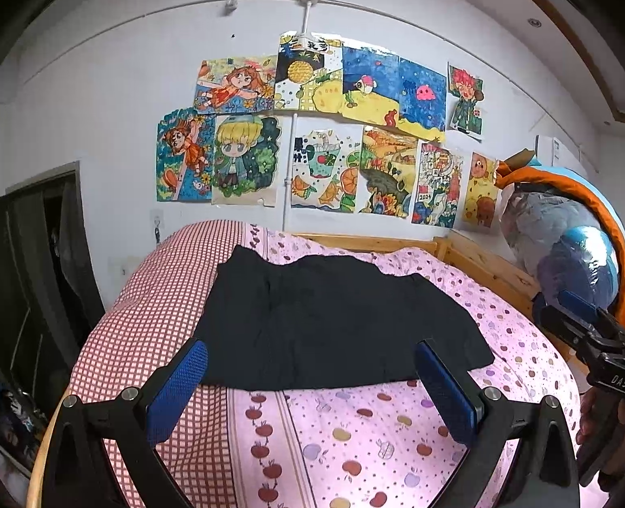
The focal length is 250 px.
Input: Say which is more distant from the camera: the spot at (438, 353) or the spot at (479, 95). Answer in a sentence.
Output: Comparing how far the spot at (438, 353) and the spot at (479, 95) are from the camera, the farther is the spot at (479, 95).
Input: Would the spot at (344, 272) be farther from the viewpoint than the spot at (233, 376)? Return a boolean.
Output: True
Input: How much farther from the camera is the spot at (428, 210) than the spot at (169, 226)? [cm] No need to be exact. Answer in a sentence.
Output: The offset in depth of the spot at (428, 210) relative to the spot at (169, 226) is 14 cm.
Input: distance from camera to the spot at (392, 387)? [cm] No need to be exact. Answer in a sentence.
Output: The estimated depth of the spot at (392, 387) from the camera is 31 cm.
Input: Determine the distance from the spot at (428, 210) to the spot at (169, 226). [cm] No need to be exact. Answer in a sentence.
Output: The straight-line distance between the spot at (428, 210) and the spot at (169, 226) is 114 cm.
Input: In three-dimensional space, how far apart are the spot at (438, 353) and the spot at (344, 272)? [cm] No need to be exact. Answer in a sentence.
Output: The actual distance between the spot at (438, 353) and the spot at (344, 272) is close to 37 cm.
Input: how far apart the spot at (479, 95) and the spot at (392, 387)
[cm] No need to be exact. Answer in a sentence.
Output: Measured point to point, the spot at (479, 95) and the spot at (392, 387) are 136 cm apart.
